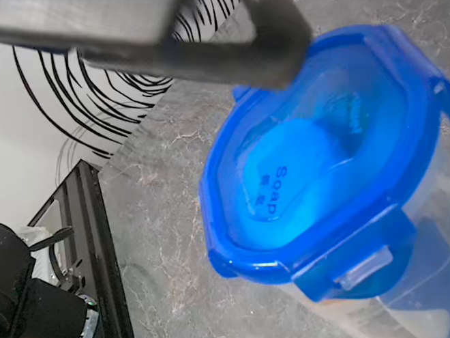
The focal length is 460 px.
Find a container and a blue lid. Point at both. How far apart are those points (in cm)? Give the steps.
Container: pixel (340, 216), depth ≈ 12.1 cm
Blue lid: pixel (322, 151), depth ≈ 13.6 cm
Gap across the image ≈ 1.9 cm
Depth gap = 13.6 - 12.1 = 1.5 cm
Total distance = √(gap across the image² + depth gap²) = √(1.9² + 1.5²) = 2.4 cm
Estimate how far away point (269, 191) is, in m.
0.142
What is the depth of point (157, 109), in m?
0.596
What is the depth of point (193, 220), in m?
0.430
